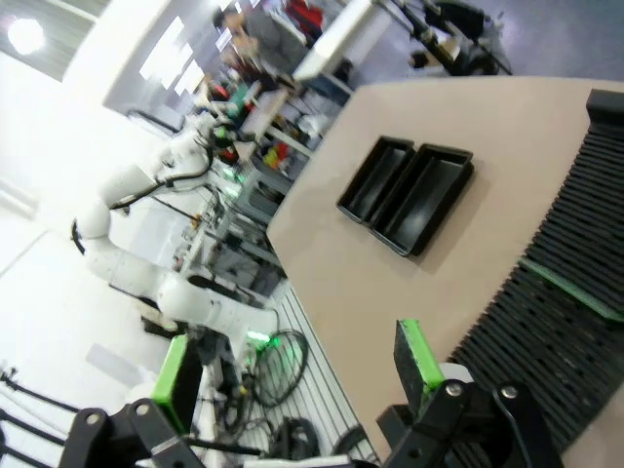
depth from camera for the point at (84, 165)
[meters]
Roughly 3.542 meters.
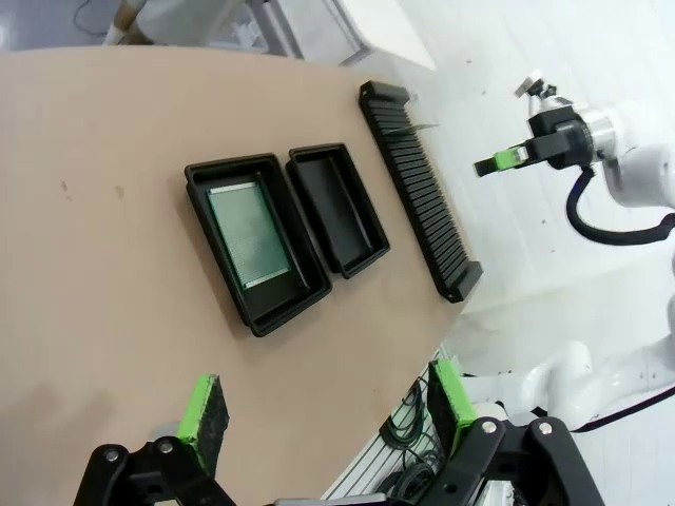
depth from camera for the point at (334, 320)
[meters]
Roughly 0.506 meters.
